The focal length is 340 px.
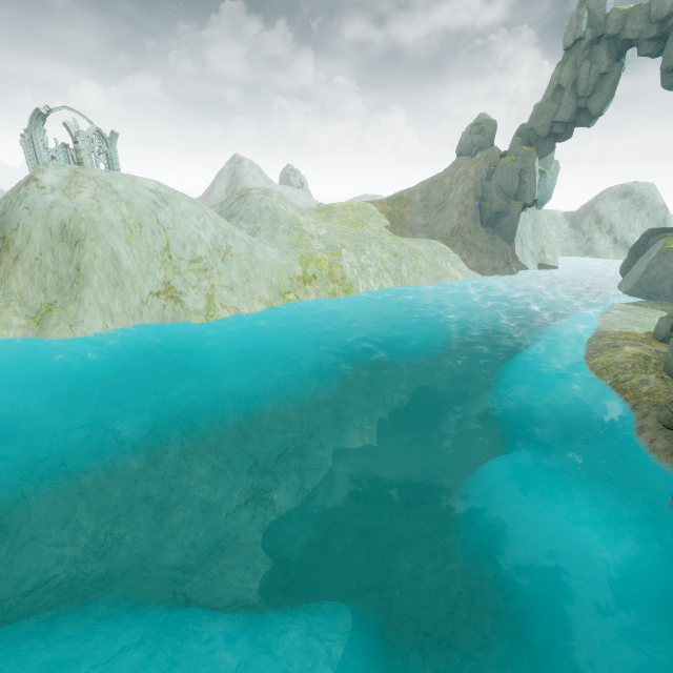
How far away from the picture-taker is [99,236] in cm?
1933

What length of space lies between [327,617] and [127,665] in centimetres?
504

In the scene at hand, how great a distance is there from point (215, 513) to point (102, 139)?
158ft

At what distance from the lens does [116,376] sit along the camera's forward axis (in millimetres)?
19141

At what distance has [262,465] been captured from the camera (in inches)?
735

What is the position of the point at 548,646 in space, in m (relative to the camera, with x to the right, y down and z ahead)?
(6.01, 8.78, 9.54)

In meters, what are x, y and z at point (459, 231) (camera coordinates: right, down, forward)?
(15.64, -13.36, 42.97)

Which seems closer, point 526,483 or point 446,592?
point 446,592

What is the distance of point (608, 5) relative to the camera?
36.3 m

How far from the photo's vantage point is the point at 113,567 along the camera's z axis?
1362 centimetres

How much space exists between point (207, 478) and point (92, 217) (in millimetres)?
16186

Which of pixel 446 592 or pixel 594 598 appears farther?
pixel 446 592

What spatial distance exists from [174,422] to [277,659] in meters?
12.5

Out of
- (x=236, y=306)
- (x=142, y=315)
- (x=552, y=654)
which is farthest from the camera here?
(x=236, y=306)

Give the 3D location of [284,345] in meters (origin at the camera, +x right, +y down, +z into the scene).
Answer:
(-3.59, 0.62, 23.20)

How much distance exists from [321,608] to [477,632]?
5079 millimetres

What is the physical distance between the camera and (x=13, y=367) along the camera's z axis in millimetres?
17438

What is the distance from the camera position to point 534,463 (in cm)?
1425

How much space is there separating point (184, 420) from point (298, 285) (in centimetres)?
1408

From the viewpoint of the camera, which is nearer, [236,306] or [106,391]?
[106,391]

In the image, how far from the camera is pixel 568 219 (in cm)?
6556

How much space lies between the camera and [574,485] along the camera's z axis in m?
12.4

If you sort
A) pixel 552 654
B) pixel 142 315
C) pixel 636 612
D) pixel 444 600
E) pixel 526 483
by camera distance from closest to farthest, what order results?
pixel 636 612
pixel 552 654
pixel 444 600
pixel 526 483
pixel 142 315
